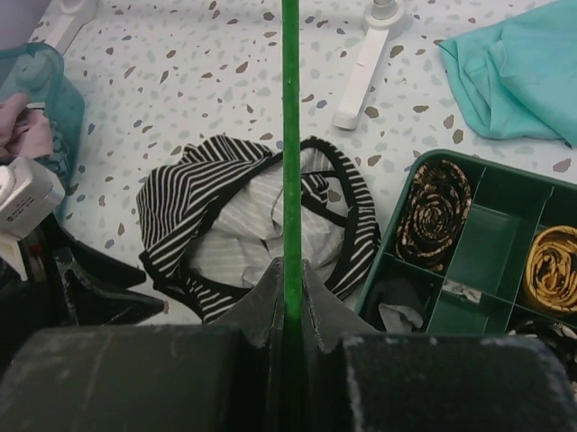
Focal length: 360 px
<question>farther from camera: point column 450, row 44 or point column 171, row 57?</question>
<answer>Point column 171, row 57.</answer>
<question>dist point column 508, row 192 to point column 421, row 186?</question>
<answer>Around 8.6 cm.</answer>
<question>Estimate the distance between the camera and point column 106, row 228.</question>
<answer>Around 51.4 cm.</answer>
<question>What's the straight distance from point column 28, row 127 over to point column 450, row 44?</question>
<answer>Around 60.2 cm.</answer>
<question>Out of point column 421, row 186 and point column 28, row 127, which one is the farther away?</question>
<answer>Point column 28, row 127.</answer>
